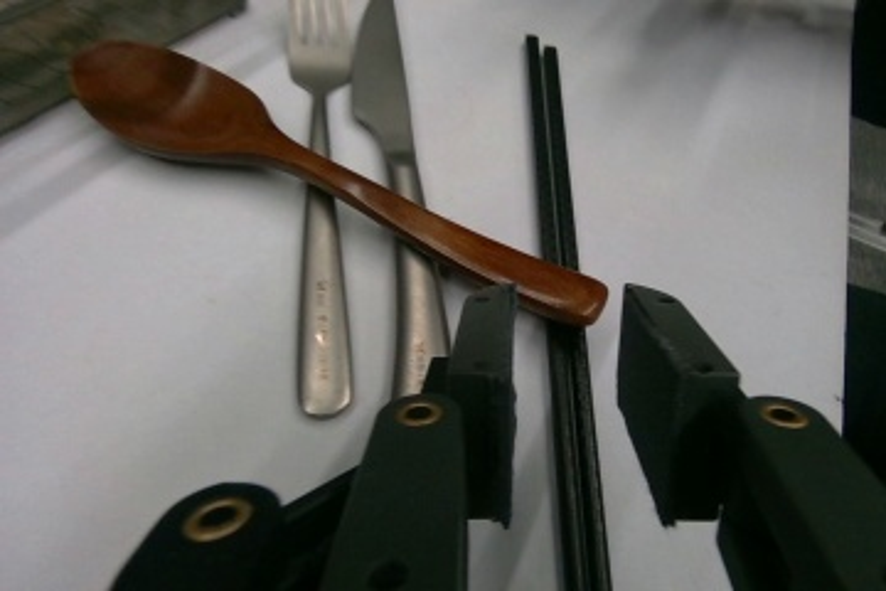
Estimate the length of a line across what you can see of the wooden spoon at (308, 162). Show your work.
Physical span: about 17.7 cm
Edges: (73, 65), (601, 283)
Apparent span = sqrt((601 - 73)^2 + (283 - 65)^2) = 571 px
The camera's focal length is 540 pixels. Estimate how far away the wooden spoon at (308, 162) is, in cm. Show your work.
Depth = focal length * physical span / apparent span = 540 * 17.7 / 571 = 16.7 cm
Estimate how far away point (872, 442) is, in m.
0.259
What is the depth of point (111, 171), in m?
0.165
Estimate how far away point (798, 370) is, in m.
0.162
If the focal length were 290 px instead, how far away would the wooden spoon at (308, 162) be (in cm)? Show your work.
Depth = focal length * physical span / apparent span = 290 * 17.7 / 571 = 9.0 cm
